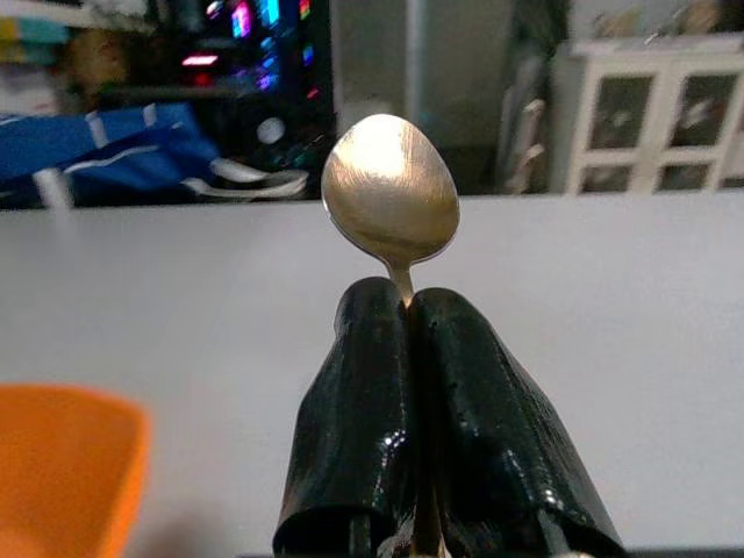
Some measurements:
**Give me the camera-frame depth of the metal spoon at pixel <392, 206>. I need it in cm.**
12.5 cm.

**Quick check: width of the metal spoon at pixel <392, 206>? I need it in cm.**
4.1 cm.

